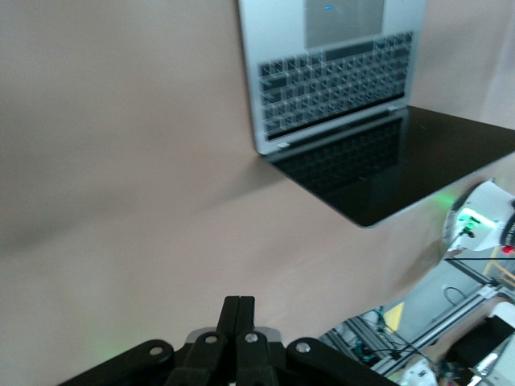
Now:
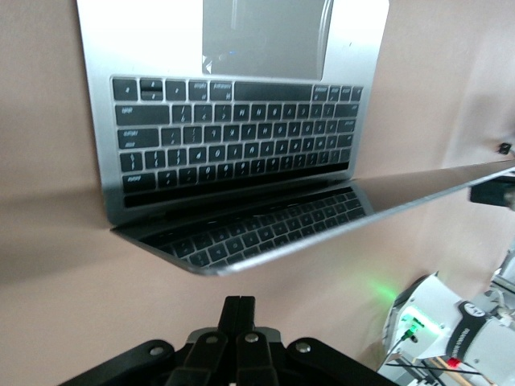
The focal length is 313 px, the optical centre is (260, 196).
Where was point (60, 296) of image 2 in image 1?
[234, 198]
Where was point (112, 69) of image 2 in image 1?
[257, 59]
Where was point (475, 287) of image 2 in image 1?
out of view
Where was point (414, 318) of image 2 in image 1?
[471, 217]
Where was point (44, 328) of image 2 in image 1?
[227, 217]
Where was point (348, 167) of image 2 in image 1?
[404, 95]
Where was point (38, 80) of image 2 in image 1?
[223, 74]
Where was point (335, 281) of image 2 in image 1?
hidden
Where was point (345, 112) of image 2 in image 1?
[400, 53]
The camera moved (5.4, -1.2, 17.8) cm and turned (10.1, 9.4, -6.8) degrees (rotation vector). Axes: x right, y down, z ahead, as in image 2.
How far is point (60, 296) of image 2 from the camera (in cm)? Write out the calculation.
Match in image 1: (234, 198)
Lens distortion: small
Without the rotation = (234, 198) rotated by (-10.1, -9.4, 6.8) degrees = (177, 248)
Parallax in x = 177 - 60 = 117 px
Pixels from centre = 177 - 260 = -83 px
Depth = (focal length · move right - pixels from centre · move ahead) / parallax = (313 · 5.4 - (-83) · 17.8) / 117 = (1690.2 - (-1477.4)) / 117 = 3167.6 / 117 = 27.1 cm
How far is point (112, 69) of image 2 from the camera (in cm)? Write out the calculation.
Match in image 1: (257, 59)
Lens distortion: small
Without the rotation = (257, 59) rotated by (-10.1, -9.4, 6.8) degrees = (219, 117)
Parallax in x = 219 - 112 = 107 px
Pixels from centre = 219 - 260 = -41 px
Depth = (focal length · move right - pixels from centre · move ahead) / parallax = (313 · 5.4 - (-41) · 17.8) / 107 = (1690.2 - (-729.8)) / 107 = 2420 / 107 = 22.6 cm
